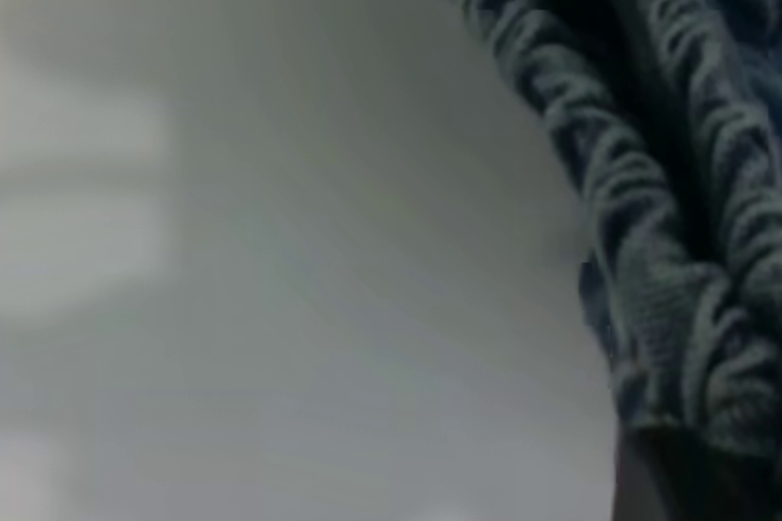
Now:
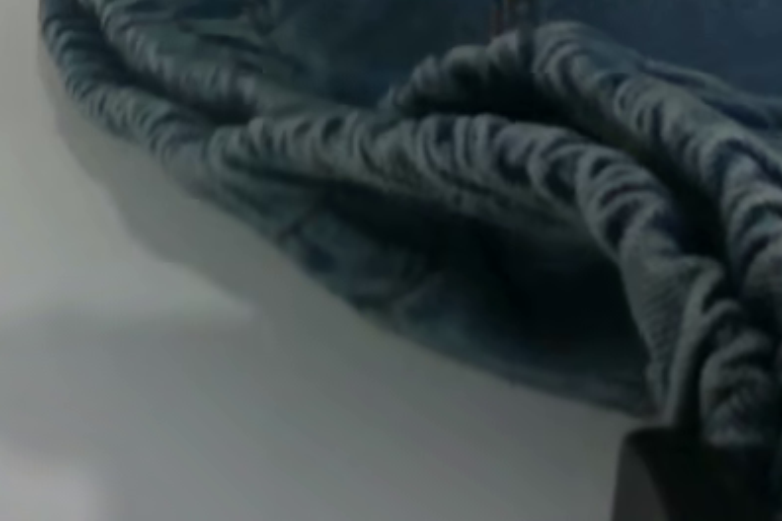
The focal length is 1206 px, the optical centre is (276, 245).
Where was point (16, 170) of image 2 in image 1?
out of view
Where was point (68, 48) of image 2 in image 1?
out of view
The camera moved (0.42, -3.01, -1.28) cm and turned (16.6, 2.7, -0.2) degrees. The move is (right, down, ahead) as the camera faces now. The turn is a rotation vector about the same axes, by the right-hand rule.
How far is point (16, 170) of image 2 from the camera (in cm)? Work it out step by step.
Same point in image 1: out of view, so can't triangulate
Depth by eye ≈ 26.4 cm
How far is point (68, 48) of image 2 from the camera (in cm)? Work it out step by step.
Same point in image 1: out of view, so can't triangulate
Depth by eye ≈ 26.2 cm
